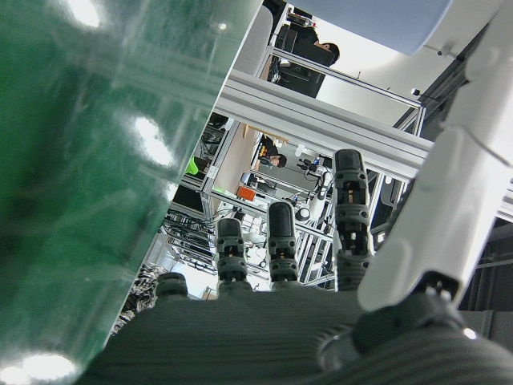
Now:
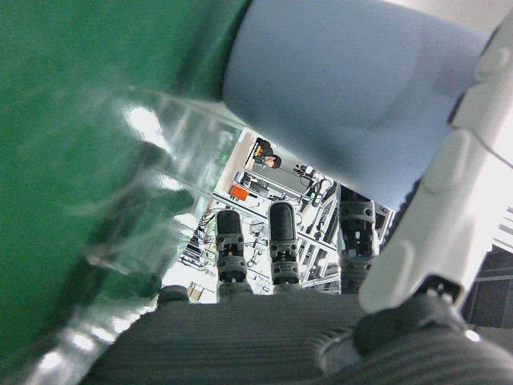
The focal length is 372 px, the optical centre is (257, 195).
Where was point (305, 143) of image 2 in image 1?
moved
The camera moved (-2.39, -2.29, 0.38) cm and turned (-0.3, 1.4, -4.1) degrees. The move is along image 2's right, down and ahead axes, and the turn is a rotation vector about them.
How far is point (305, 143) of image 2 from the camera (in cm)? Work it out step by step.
In image 1: it moved, so can't triangulate
Depth by eye ≈ 12.9 cm
